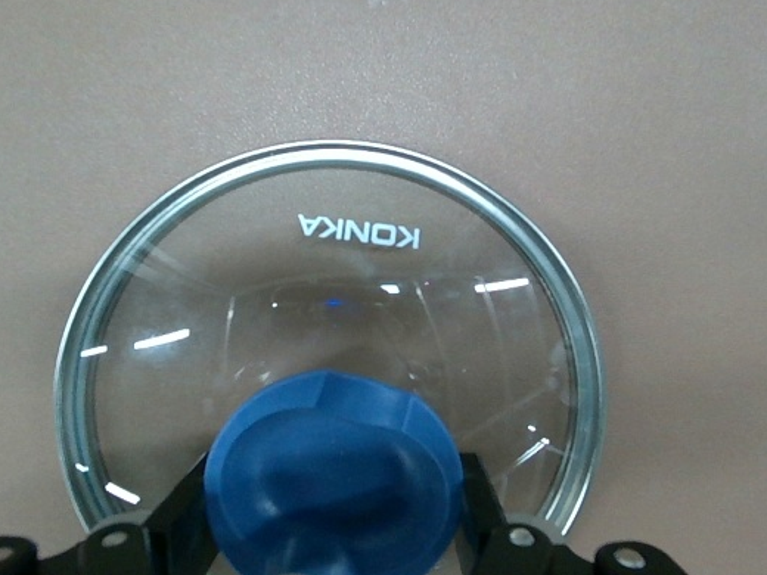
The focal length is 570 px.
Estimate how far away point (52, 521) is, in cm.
18.8
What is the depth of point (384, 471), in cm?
13.6
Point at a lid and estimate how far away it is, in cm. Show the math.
Pixel: (357, 258)
Endpoints: (65, 334), (595, 338)
Apparent span = √((595 - 65)² + (338 - 334)²) = 530 px
Actual span ≈ 16.6 cm
Depth = focal length × actual span / apparent span = 570 × 16.6 / 530 = 17.9 cm
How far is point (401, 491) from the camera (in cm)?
13.6
